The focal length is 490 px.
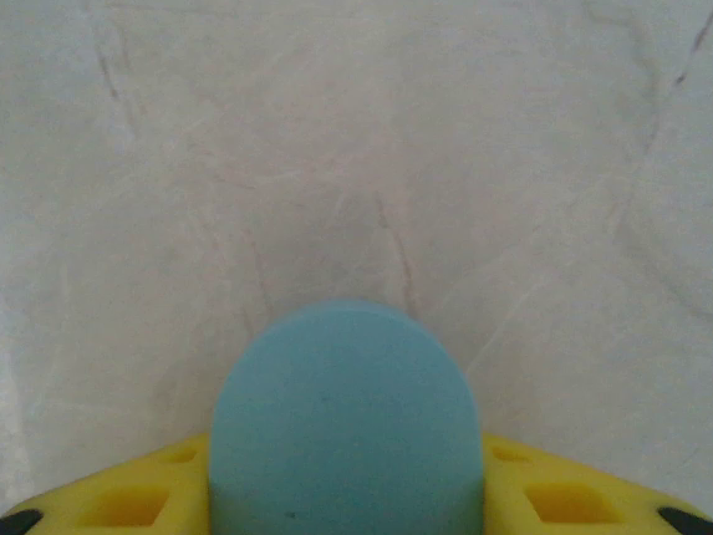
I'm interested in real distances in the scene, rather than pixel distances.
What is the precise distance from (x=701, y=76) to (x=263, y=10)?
0.280 feet

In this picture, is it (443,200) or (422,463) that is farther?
(443,200)

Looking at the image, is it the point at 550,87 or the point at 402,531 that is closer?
the point at 402,531

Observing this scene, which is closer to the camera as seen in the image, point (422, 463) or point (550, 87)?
point (422, 463)

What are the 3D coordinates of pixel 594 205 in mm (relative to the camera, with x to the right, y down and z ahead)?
(46, -12, 97)

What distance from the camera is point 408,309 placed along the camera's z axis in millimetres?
95

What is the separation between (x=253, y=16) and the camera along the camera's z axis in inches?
3.54

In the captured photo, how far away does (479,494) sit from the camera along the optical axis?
70mm

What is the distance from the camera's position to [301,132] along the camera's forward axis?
0.301 feet

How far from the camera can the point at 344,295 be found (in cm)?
9.4

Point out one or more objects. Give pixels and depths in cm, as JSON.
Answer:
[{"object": "rounded teal case", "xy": [344, 434], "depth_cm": 7.0}]

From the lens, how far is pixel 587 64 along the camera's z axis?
96mm

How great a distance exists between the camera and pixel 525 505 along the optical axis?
0.065m

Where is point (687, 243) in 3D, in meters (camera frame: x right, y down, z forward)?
(0.066, -0.005, 0.099)

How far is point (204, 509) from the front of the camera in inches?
2.48

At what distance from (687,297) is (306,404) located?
0.263 feet

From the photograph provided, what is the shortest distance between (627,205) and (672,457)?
0.052 m

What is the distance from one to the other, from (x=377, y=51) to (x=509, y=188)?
0.118ft
